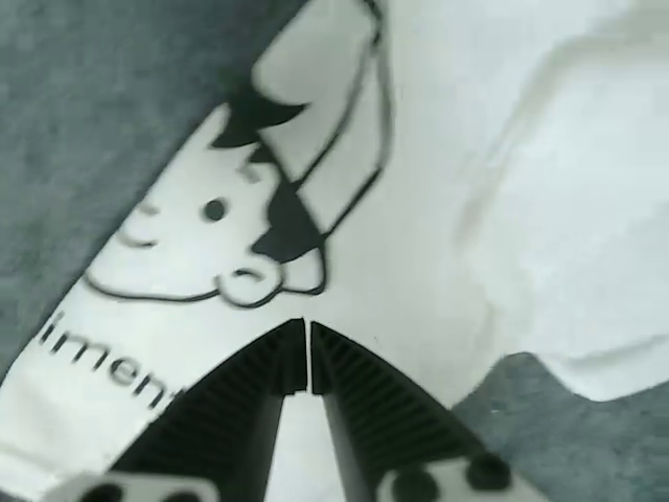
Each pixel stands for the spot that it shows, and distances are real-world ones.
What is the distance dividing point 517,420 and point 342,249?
109 millimetres

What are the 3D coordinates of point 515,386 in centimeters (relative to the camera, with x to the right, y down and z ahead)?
(7.8, 5.7, 20.2)

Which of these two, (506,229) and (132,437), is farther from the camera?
(132,437)

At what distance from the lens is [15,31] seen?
166 millimetres

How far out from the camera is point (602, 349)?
0.196m

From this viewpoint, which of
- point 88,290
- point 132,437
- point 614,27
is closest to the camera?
point 614,27

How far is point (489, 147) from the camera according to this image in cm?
17.4

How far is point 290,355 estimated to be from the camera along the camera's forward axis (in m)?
0.118

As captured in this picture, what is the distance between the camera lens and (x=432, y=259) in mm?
186

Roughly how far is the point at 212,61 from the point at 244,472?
0.454 ft

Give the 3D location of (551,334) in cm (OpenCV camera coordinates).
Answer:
(9.0, 3.4, 19.5)

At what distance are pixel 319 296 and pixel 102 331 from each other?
93 mm

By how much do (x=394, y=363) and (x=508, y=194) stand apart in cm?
8.3

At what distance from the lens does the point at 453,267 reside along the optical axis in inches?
7.37

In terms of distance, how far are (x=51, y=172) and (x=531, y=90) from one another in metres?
0.180

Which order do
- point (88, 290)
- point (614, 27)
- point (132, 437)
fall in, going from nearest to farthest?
point (614, 27) → point (88, 290) → point (132, 437)

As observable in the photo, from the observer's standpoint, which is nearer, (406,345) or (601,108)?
(601,108)

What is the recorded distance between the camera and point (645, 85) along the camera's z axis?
0.545ft

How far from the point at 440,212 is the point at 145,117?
11.5cm

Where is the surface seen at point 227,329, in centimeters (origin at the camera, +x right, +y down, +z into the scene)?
(-4.4, 3.3, 19.7)

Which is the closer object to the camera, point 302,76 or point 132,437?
point 302,76

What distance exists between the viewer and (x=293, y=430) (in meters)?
0.211

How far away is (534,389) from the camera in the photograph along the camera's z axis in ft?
0.663
